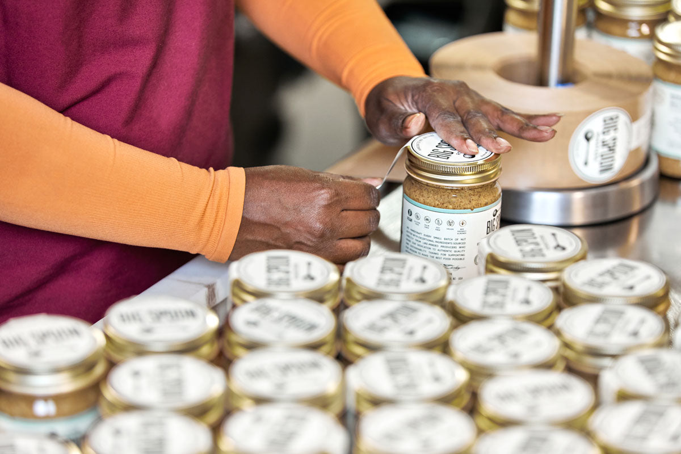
**Question:** What is the length of the white jar label at (396, 322) at its widest or tallest, whichever is longer? [centimeters] Answer in JSON.
**Answer:** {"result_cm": 6.5}

**Question:** 20 cm: is the tan nut butter at (449, 202) wider than that? Answer in JSON.
**Answer:** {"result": false}

**Question:** how long the tan nut butter at (449, 202) is? [centimeters] Answer in JSON.
**Answer:** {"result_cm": 10.5}

**Question:** I'd like the real length of the gold metal lid at (166, 386), please. [centimeters] Answer in JSON.
**Answer:** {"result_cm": 7.2}

**Question:** The white jar label at (396, 322) or the tan nut butter at (449, 202), which one's closer? Answer in JSON.
**Answer:** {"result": "white jar label"}

**Question:** Q: distance between the tan nut butter at (449, 202) and the stainless steel base at (584, 201)? [centimeters] Answer in JSON.
**Answer:** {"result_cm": 22.7}

